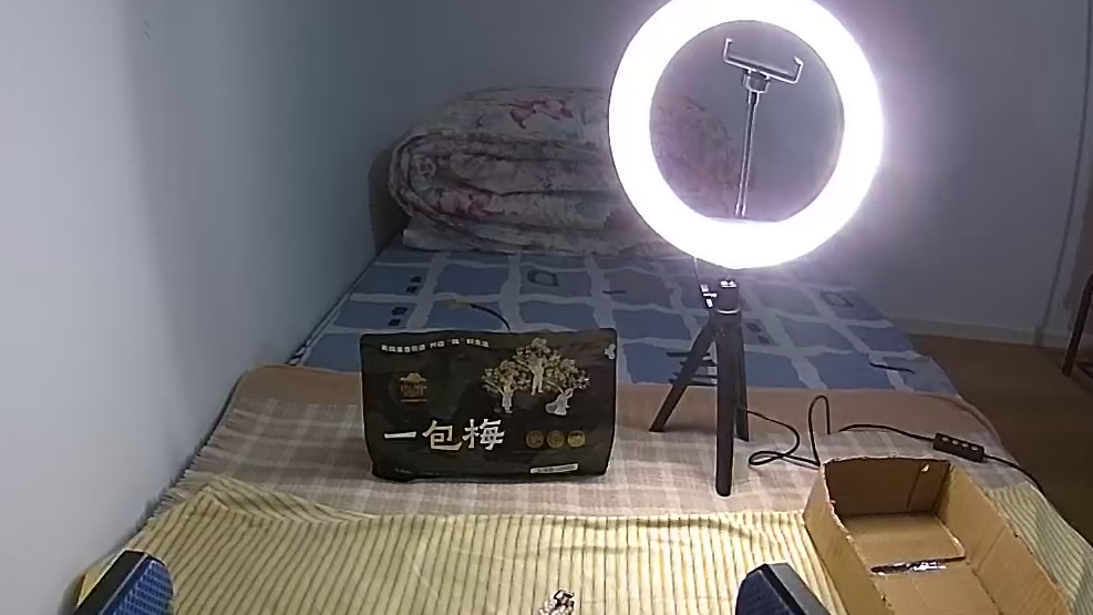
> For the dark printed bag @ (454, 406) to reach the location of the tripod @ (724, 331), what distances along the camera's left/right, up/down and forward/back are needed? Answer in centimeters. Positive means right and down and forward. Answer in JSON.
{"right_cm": 26.0, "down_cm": -7.0, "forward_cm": -1.2}
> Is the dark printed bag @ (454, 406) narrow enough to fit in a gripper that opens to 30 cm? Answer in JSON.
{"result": true}
